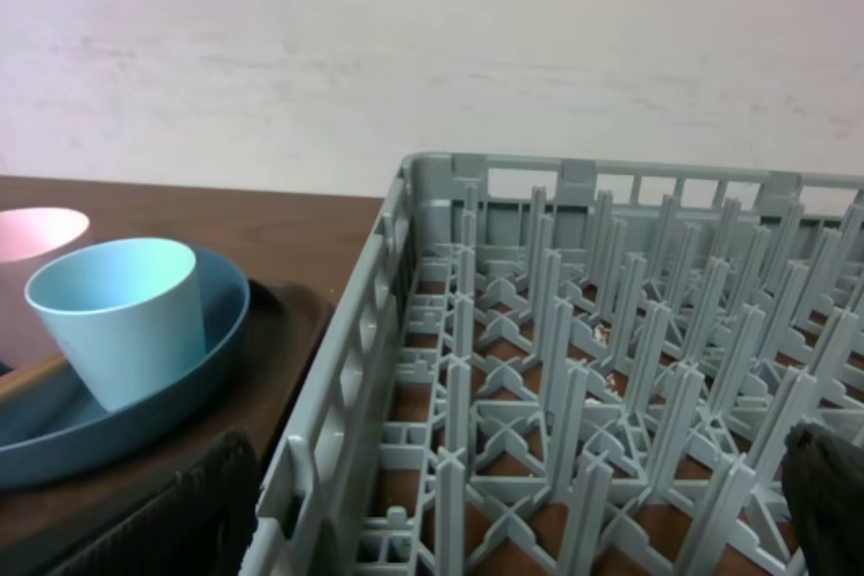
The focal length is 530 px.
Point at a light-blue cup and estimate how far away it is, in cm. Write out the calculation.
Location: (97, 288)
Opposite edges: (95, 246), (165, 386)
Size in pixels = sqrt((165 - 95)^2 + (386 - 246)^2) = 157 px
True size ≈ 9.1 cm
Depth = focal length * true size / size in pixels = 530 * 9.1 / 157 = 30.7 cm
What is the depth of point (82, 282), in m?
0.296
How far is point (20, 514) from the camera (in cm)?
25.5
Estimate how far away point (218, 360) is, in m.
0.312
